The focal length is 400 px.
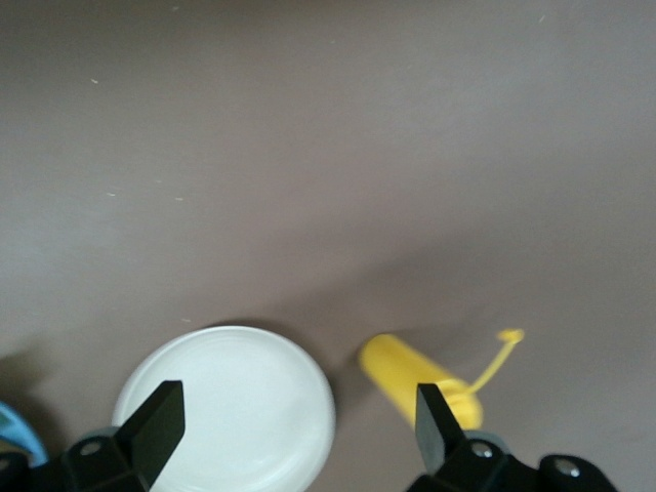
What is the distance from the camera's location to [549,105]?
437mm

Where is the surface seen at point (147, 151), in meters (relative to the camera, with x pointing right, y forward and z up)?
(-0.167, 0.360, 0.088)

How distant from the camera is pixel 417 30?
0.403m

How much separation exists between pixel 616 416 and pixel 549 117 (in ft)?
1.213

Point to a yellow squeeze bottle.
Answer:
[418, 377]

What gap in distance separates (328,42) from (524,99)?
222mm

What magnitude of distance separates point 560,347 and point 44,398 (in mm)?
535

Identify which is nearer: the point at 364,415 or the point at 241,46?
the point at 241,46

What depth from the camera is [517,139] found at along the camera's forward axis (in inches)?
17.00

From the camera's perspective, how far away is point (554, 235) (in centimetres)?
44.7

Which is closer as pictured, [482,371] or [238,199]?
[238,199]

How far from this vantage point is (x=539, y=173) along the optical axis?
0.439 meters

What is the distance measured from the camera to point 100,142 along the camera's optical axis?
0.352m

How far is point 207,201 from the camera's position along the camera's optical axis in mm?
373

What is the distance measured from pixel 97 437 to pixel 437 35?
440mm

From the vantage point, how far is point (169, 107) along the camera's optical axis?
361 mm

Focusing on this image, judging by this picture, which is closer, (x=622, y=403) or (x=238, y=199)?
(x=238, y=199)

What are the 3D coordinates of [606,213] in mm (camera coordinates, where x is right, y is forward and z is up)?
(323, 460, 40)
